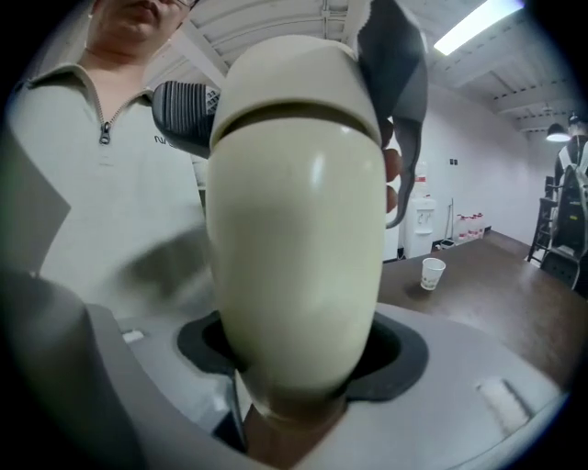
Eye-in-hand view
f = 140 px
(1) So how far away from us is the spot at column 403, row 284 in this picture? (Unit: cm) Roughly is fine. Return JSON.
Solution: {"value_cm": 43}
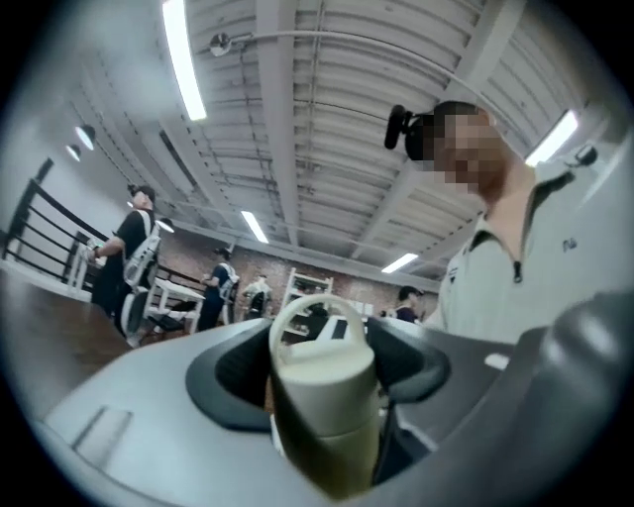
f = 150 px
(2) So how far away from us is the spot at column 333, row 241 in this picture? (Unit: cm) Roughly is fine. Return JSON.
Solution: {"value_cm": 389}
